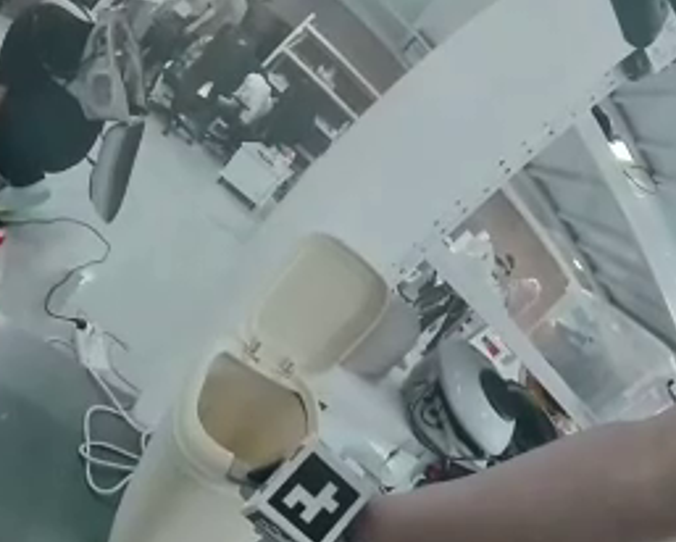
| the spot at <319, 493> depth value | 0.26m |
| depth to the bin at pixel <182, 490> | 0.45m |
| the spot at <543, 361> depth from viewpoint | 0.94m |
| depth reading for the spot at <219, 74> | 4.41m |
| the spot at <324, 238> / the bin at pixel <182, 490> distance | 0.40m |
